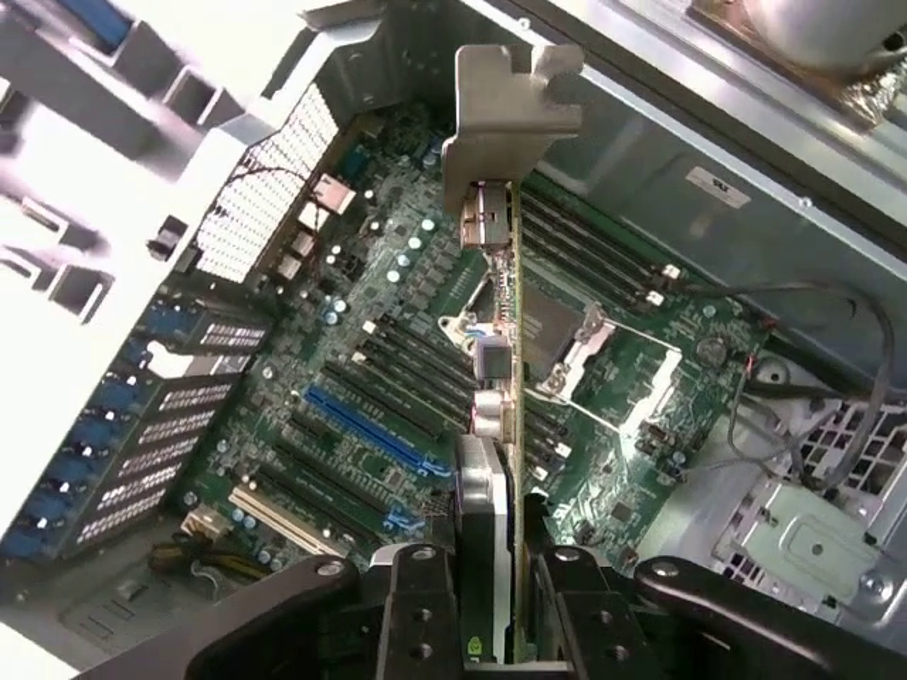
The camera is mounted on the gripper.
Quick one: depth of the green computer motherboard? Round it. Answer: Approximately 0.38 meters
